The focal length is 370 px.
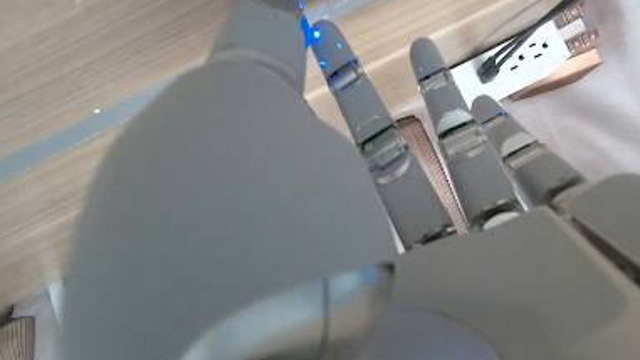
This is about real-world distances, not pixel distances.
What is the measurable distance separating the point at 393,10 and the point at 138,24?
0.461ft

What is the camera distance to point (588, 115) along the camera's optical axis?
0.406 meters

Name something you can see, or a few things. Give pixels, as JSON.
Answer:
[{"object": "pill capsule", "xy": [311, 27]}]

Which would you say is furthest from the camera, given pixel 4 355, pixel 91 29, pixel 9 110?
pixel 4 355

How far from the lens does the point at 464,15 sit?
273mm

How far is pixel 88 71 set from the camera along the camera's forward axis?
0.181 meters

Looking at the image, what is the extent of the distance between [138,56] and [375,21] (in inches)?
5.14

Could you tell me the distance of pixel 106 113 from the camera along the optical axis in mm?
218

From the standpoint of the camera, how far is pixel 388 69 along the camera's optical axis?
12.41 inches

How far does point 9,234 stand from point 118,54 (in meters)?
0.215

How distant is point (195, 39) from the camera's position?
18.6 centimetres

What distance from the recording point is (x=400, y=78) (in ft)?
1.139

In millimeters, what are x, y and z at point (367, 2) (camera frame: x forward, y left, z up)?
(207, -28, 94)

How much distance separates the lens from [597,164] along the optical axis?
1.283 feet

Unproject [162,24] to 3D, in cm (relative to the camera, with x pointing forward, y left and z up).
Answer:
(16.8, 6.4, 6.1)

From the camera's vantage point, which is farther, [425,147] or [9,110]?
[425,147]

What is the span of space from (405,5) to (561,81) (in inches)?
12.55
